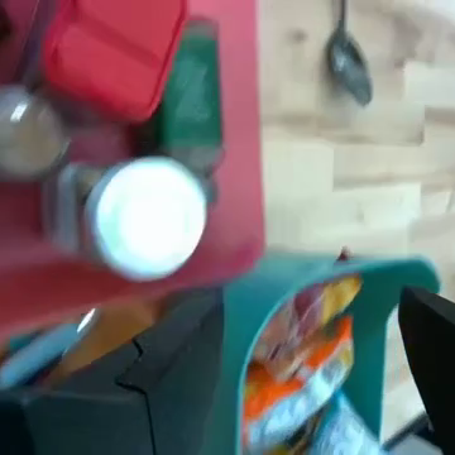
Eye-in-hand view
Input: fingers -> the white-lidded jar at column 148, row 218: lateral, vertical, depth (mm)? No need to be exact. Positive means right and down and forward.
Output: [-60, -6, 55]
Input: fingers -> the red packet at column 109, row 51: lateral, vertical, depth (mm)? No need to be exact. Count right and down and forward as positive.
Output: [-78, -68, 84]
